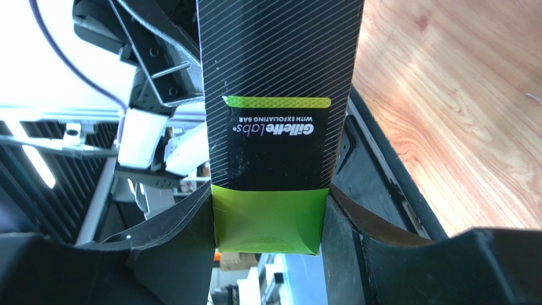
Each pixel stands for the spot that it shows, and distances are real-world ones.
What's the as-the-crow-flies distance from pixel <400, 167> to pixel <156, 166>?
41.8 cm
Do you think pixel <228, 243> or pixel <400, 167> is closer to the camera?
pixel <228, 243>
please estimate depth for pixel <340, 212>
9.4 cm
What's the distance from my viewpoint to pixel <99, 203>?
295.0 cm
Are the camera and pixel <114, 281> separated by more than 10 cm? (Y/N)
N
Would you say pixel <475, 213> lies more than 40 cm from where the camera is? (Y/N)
N
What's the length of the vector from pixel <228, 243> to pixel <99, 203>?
339.1 cm
